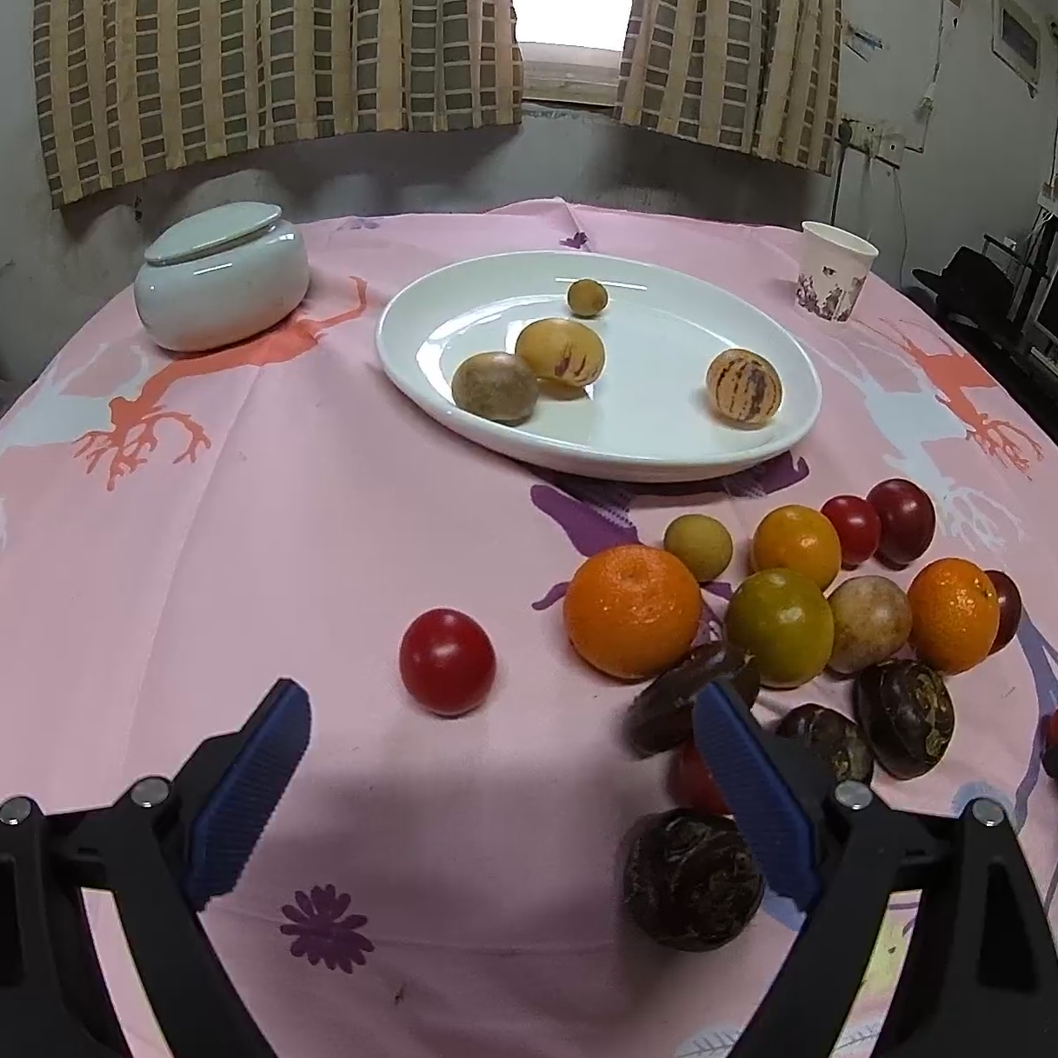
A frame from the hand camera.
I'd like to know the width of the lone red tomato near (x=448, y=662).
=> approximately 3.2 cm
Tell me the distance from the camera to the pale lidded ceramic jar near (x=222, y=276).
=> approximately 28.9 cm
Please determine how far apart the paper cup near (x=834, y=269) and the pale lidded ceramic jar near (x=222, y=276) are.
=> approximately 46.6 cm
